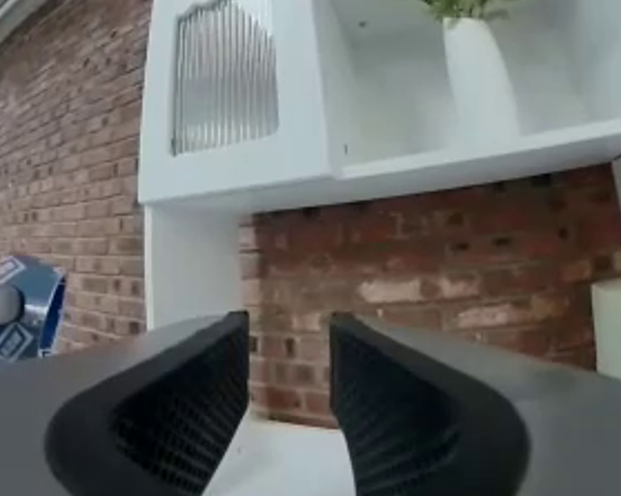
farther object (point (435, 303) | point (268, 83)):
point (435, 303)
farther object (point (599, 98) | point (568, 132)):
point (599, 98)
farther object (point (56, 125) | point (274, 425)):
point (56, 125)
